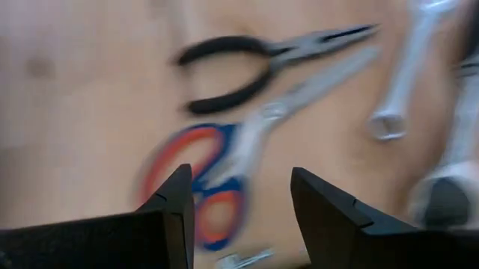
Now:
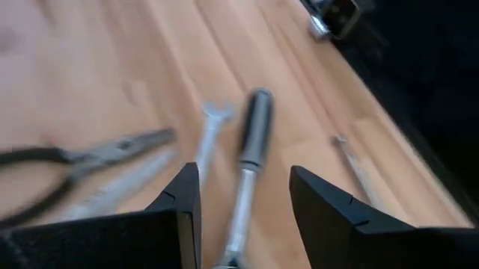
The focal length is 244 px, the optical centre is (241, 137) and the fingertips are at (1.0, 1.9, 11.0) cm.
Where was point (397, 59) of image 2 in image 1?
out of view
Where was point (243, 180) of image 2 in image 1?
[466, 89]
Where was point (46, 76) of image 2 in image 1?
out of view
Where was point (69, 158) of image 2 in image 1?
[269, 50]
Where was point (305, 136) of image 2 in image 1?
out of view
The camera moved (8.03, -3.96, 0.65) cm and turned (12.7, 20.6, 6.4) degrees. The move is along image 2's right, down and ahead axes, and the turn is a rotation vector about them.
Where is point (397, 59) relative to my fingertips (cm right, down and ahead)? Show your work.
Same point in image 1: out of view, so can't triangulate
Estimated depth ≈ 27.5 cm
Right of the camera ≈ 17.8 cm
Down from the camera ≈ -8.9 cm
From the fingertips = (right, down, depth) - fingertips = (17.8, -8.9, 27.5) - (1.0, 1.9, 11.0) = (16.8, -10.8, 16.5) cm
Between the fingers? no
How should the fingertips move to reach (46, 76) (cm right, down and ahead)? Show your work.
Same point in image 1: out of view, so can't triangulate
Estimated depth ≈ 21.7 cm
Right of the camera ≈ -17.7 cm
Down from the camera ≈ -5.5 cm
From the fingertips = (right, down, depth) - fingertips = (-17.7, -5.5, 21.7) - (1.0, 1.9, 11.0) = (-18.7, -7.4, 10.7) cm
Between the fingers? no
